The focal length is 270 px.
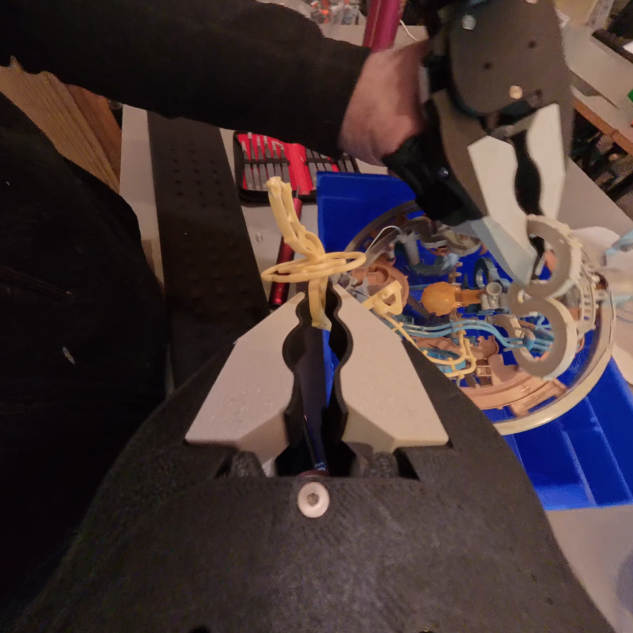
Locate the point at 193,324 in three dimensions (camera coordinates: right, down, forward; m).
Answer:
(-0.122, 0.008, 0.262)

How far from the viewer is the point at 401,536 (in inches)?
1.77

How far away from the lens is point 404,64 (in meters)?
0.16

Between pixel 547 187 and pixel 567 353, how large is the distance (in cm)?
10.1

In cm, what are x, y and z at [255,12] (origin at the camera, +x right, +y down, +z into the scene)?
(-3.9, -19.4, 17.0)

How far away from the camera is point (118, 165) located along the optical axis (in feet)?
2.39

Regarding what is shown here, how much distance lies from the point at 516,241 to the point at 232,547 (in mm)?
201

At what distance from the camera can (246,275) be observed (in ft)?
0.98

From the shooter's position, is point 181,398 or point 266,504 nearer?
point 266,504

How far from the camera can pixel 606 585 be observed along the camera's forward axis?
0.22 m

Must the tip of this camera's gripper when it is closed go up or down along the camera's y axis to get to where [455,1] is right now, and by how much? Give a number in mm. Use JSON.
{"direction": "up", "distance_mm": 137}

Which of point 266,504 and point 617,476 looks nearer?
point 266,504

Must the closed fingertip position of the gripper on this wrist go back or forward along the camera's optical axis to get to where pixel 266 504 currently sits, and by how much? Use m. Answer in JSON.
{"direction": "back", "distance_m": 0.104}

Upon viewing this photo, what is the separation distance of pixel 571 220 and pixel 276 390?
56.3 centimetres

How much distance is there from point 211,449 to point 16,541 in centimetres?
15.6

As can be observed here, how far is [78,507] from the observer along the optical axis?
15.5 centimetres

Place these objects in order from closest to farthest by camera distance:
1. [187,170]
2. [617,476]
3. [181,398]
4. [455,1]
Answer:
[181,398] → [455,1] → [617,476] → [187,170]

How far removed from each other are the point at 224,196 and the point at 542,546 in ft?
1.29

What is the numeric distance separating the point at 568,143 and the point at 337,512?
0.768ft

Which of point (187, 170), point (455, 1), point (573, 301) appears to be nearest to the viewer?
point (455, 1)

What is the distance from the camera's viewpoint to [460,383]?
0.626 feet

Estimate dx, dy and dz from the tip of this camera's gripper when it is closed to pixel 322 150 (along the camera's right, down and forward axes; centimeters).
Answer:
(0.4, -11.6, 5.6)

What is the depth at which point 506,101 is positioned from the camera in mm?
141

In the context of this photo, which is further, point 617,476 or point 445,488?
point 617,476

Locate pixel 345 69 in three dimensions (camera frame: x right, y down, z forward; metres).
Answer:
(0.019, -0.159, 0.171)

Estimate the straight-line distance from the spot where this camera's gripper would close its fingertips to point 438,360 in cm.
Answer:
9.7

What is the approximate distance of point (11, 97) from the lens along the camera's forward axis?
54.6 centimetres
